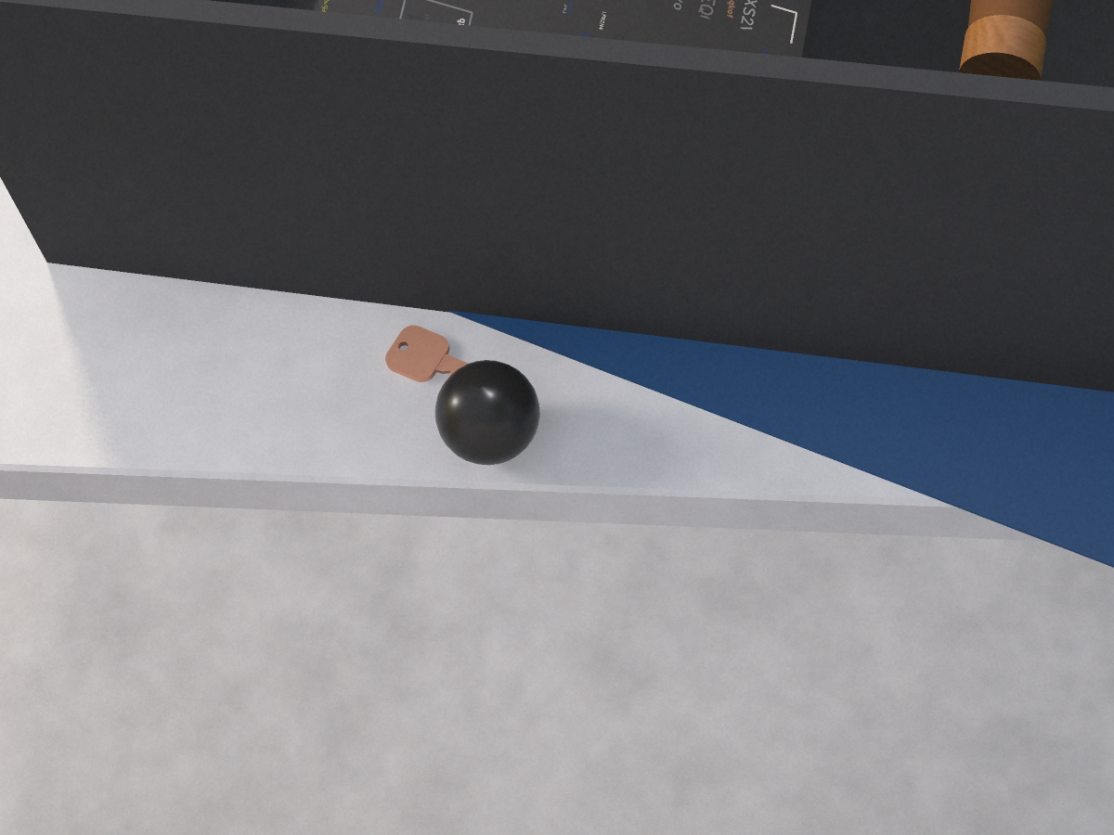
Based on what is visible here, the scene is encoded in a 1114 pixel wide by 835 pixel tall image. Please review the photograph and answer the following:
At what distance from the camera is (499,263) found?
2.817 feet

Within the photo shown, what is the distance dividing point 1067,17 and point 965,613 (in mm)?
668

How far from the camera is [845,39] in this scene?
3.090 feet

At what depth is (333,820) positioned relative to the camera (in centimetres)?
150.3

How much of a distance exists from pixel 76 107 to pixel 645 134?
0.217m

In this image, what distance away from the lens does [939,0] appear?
37.27 inches

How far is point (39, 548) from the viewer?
64.35 inches

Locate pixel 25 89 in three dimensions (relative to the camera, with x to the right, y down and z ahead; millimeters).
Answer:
(-196, -121, 824)

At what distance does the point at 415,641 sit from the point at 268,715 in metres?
0.113

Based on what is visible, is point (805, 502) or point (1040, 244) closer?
point (1040, 244)

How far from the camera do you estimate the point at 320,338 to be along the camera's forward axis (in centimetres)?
89.9

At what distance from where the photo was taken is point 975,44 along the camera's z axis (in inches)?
32.41

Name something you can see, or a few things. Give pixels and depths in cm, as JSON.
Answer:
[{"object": "ball", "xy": [487, 412], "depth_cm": 82.9}]

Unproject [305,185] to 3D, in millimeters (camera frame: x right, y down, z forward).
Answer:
(-94, -87, 840)

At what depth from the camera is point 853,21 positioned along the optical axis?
0.946 meters

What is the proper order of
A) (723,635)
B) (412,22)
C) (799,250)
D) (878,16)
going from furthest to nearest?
1. (723,635)
2. (878,16)
3. (799,250)
4. (412,22)

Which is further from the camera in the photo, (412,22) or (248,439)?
(248,439)

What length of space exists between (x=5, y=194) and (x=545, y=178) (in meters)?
0.277
